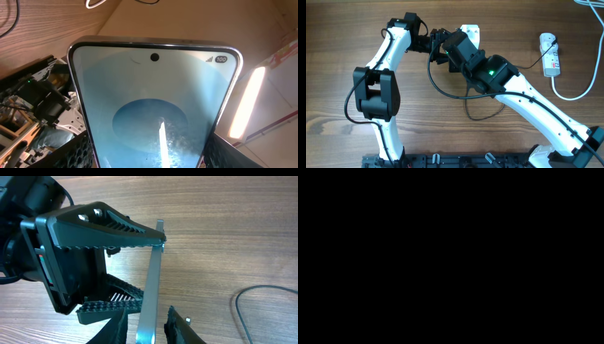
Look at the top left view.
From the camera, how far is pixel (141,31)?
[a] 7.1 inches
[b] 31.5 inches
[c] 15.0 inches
[b] 31.5 inches
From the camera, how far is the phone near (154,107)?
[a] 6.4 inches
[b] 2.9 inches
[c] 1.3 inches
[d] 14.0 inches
[b] 2.9 inches
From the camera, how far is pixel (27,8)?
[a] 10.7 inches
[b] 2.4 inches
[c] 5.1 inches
[a] 10.7 inches
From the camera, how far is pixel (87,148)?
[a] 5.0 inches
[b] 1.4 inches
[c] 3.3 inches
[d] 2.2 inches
[c] 3.3 inches
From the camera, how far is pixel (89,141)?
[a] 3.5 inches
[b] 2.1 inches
[a] 3.5 inches
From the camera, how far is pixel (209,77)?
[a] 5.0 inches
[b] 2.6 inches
[b] 2.6 inches
